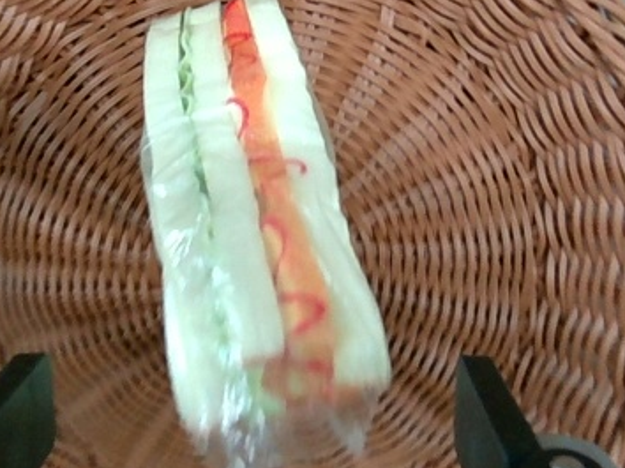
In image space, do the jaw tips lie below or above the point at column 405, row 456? Above.
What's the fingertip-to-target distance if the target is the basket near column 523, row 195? 14.4 cm.
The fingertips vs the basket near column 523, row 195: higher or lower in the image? Lower.
